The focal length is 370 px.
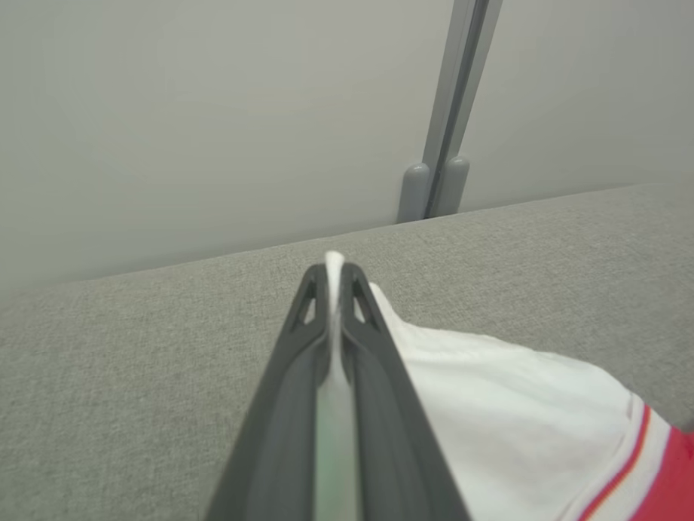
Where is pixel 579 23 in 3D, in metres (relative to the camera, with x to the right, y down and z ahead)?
(0.289, -0.294, 0.444)

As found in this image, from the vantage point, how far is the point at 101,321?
20.6 centimetres

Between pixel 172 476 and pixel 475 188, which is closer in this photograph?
pixel 172 476

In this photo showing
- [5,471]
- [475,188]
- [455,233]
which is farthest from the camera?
[475,188]

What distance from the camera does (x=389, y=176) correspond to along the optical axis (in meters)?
0.546

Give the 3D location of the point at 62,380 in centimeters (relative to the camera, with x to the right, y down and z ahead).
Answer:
(-13.9, 5.9, 17.7)

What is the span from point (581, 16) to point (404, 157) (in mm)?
271

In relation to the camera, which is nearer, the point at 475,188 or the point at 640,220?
the point at 640,220

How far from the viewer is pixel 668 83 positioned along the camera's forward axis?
53.0 cm

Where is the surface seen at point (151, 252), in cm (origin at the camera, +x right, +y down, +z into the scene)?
(-29.1, -1.1, 54.4)

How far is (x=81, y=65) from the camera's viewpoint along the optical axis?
36.7cm

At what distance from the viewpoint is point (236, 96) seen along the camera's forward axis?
16.67 inches

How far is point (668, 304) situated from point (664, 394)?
67 mm

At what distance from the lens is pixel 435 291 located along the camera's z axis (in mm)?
220

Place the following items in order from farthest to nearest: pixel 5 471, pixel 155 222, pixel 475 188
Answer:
pixel 475 188
pixel 155 222
pixel 5 471

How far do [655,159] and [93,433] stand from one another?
0.846 metres

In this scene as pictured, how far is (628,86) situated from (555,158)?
0.135 m

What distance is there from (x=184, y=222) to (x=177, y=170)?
0.086 metres

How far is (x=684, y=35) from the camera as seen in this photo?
0.479 metres

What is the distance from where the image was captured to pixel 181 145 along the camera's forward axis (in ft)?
1.484

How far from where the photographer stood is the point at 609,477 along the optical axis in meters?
0.138

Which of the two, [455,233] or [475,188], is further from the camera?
[475,188]

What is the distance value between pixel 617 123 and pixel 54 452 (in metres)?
0.746
